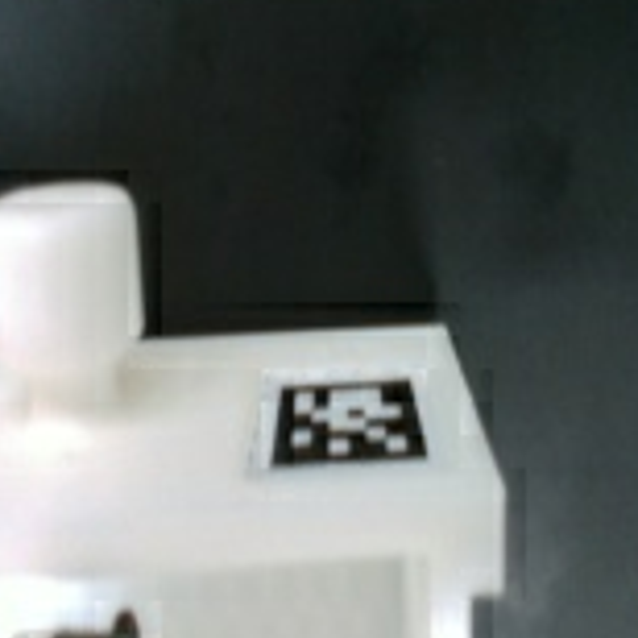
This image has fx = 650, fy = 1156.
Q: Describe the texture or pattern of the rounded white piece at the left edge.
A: plain and smooth-looking
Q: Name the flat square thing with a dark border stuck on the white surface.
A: a fiducial marker tag
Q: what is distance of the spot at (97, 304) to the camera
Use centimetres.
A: 8.5 centimeters
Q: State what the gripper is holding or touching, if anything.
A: No gripper is clearly visible, so nothing can be seen being held or touched.
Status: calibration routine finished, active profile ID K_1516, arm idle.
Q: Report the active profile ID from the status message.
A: K_1516
